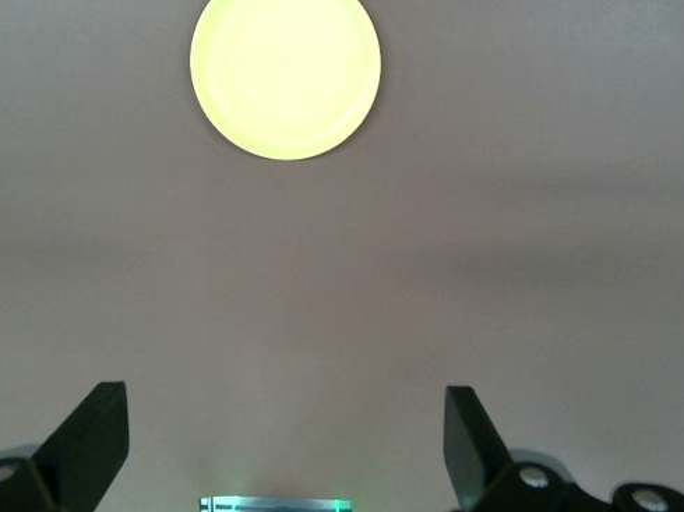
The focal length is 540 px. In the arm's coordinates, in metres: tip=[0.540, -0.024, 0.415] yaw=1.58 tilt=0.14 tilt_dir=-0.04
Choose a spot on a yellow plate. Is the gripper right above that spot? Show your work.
Yellow plate: pixel (285, 48)
Spot straight below the gripper: (315, 160)
Gap right in the picture ≈ -0.027 m
Gap up in the picture ≈ 0.115 m
Picture right, in the arm's axes = (cos(yaw), sin(yaw)) = (cos(1.58), sin(1.58)) = (-0.009, 1.000)
Picture up, in the arm's axes = (-sin(yaw), cos(yaw)) = (-1.000, -0.009)
Move = gap right × picture right + gap up × picture up = -0.027 × (-0.009, 1.000) + 0.115 × (-1.000, -0.009) = (-0.115, -0.028) m
New position = tip + move = (0.540, -0.024) + (-0.115, -0.028) = (0.425, -0.052) m
Distance to move = √((-0.115)² + (-0.028)²) = 0.118 m
Lined up (within 0.02 m)? 0.118 ≥ 0.02, so no
